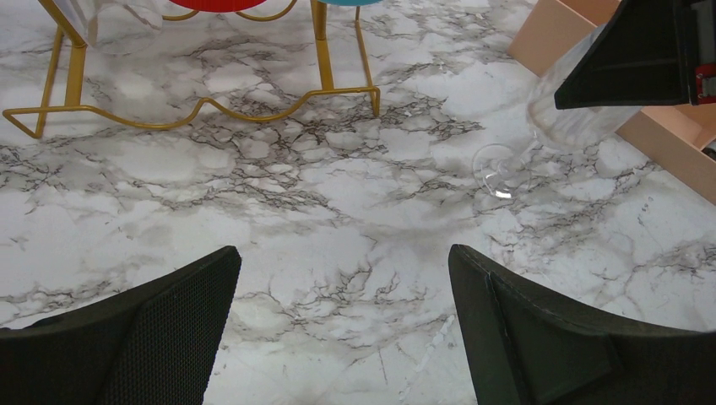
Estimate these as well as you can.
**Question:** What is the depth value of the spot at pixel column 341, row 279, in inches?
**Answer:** 13.3 inches

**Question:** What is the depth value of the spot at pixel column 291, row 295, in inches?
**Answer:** 12.9 inches

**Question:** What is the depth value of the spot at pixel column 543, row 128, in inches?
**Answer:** 11.4 inches

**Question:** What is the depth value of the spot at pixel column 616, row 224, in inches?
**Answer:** 15.7 inches

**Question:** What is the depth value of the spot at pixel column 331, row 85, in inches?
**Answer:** 14.4 inches

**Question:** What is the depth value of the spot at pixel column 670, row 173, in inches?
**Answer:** 17.1 inches

